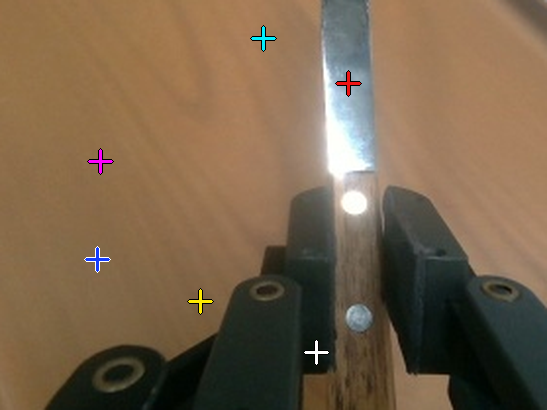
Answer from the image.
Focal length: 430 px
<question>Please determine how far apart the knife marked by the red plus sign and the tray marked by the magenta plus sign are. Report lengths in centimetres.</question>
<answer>In the real scene, the knife marked by the red plus sign and the tray marked by the magenta plus sign are separated by 12.5 centimetres, point to point.</answer>
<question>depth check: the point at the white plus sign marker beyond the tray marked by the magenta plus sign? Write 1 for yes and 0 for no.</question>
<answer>0</answer>
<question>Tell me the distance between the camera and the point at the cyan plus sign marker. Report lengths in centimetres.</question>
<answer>Relative to the camera, the point at the cyan plus sign marker sits at a depth of 19.2 centimetres.</answer>
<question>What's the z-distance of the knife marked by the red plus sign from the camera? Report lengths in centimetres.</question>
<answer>Along the camera's viewing axis, the knife marked by the red plus sign is 9.8 centimetres out.</answer>
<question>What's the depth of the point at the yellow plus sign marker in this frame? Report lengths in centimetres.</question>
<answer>The point at the yellow plus sign marker sits 16.1 centimetres from the camera.</answer>
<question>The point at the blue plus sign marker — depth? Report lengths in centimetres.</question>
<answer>In camera coordinates, the point at the blue plus sign marker has a depth of 17.2 centimetres.</answer>
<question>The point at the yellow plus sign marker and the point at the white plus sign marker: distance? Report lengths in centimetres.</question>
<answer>Taking depth into account, the point at the yellow plus sign marker and the point at the white plus sign marker are 9.1 centimetres apart.</answer>
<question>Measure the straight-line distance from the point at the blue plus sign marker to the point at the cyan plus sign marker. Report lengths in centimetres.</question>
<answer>The actual distance between the point at the blue plus sign marker and the point at the cyan plus sign marker is close to 11.7 centimetres.</answer>
